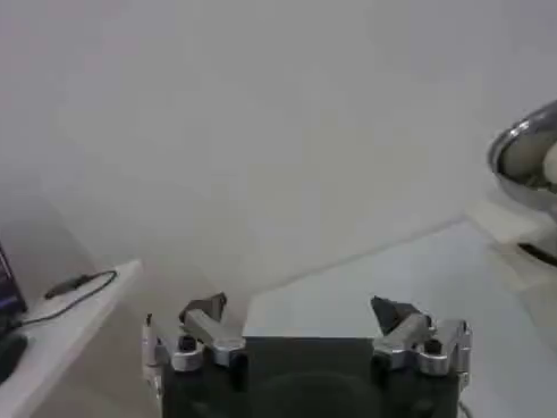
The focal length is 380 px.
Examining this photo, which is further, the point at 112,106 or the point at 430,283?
the point at 112,106

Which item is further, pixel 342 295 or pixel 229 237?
pixel 229 237

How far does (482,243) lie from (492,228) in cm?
34.3

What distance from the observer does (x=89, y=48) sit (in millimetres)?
682

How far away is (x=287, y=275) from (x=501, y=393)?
18.43 inches

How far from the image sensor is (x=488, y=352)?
0.452 m

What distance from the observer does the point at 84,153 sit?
29.96 inches

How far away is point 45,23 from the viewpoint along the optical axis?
673 mm

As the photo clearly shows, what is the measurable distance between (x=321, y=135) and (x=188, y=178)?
278mm

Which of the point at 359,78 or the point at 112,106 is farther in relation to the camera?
the point at 112,106

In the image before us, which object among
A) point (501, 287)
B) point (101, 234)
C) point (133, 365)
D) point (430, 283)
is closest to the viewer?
point (501, 287)

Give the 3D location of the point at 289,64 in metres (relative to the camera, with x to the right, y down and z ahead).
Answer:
(0.020, -0.253, 0.654)

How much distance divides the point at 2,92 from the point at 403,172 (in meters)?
0.793

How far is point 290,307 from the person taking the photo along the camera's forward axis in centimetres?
72.2

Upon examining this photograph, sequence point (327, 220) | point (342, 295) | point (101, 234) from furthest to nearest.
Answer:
point (101, 234) > point (327, 220) > point (342, 295)

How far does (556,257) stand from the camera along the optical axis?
1.047 feet

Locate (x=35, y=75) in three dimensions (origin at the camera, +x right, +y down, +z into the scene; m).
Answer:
(-0.463, -0.254, 0.713)

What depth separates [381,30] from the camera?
61.6 cm

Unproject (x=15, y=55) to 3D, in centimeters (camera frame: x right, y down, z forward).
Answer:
(-49.5, -28.9, 70.2)

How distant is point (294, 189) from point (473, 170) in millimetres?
335

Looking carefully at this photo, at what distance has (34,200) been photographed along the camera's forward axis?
0.815 meters

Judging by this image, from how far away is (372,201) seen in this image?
0.732 metres

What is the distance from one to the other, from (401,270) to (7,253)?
0.877m
